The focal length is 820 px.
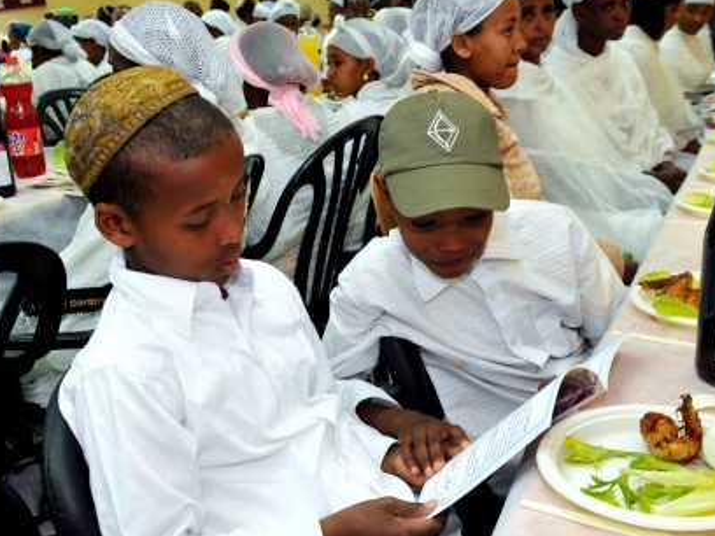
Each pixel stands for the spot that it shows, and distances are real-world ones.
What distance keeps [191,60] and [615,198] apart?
1.59m

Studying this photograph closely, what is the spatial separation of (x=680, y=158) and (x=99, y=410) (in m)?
3.63

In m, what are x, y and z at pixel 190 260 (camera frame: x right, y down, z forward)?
(-0.22, -0.01, 1.04)

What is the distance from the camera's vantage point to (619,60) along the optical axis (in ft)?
12.2

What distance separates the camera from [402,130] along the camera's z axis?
4.44 ft

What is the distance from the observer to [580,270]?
1.46 m

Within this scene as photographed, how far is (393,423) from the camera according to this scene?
1.26 m

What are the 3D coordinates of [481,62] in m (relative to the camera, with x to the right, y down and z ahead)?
(0.37, -0.62, 2.47)

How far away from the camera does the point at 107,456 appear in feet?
2.88

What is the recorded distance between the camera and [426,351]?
1.50 meters

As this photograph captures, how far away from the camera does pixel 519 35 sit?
2477 millimetres

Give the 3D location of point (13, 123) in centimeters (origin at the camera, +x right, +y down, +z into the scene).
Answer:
(-124, -52, 291)

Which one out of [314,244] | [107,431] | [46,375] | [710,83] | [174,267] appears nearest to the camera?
[107,431]

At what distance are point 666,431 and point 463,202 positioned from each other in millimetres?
486

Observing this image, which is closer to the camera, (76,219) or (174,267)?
(174,267)

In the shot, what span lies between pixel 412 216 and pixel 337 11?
8755mm

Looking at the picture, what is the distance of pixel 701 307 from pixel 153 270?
72 cm

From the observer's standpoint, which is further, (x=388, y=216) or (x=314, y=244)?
(x=314, y=244)

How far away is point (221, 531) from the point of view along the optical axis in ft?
3.35

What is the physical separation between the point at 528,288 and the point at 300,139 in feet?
4.40

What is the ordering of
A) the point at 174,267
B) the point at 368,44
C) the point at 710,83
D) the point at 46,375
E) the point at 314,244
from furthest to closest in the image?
the point at 710,83
the point at 368,44
the point at 314,244
the point at 46,375
the point at 174,267

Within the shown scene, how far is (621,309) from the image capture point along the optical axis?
1.41 m

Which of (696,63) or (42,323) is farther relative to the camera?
(696,63)
